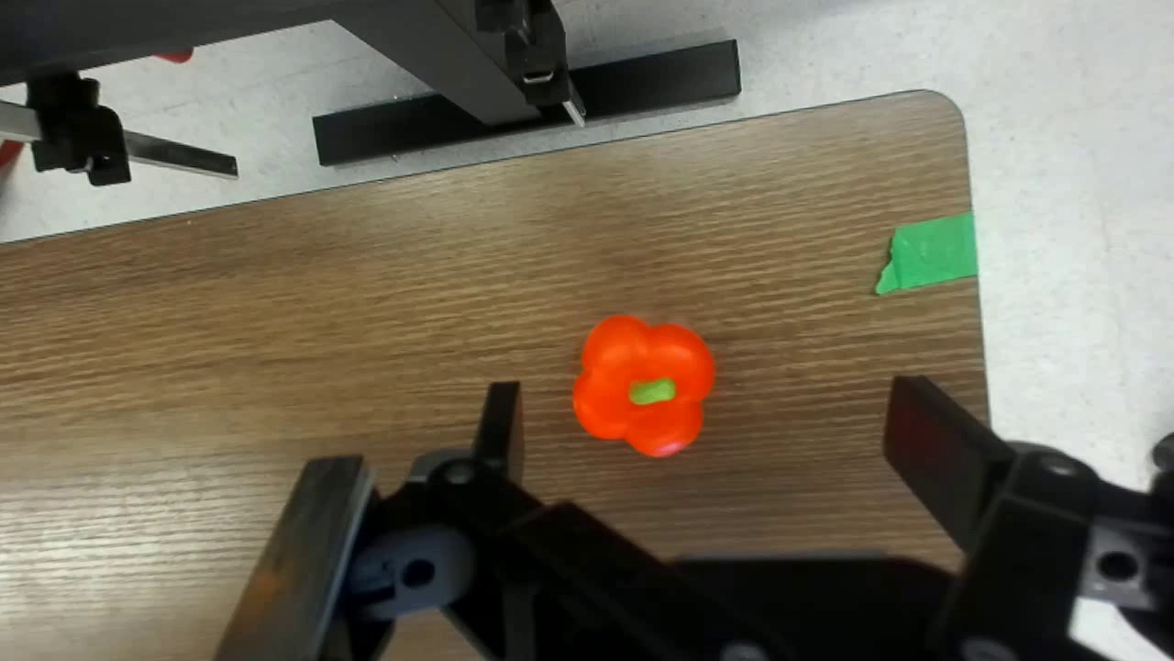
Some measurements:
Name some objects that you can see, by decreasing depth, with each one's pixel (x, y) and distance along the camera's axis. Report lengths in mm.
green tape: [941, 249]; 269 mm
red toy bell pepper: [643, 385]; 237 mm

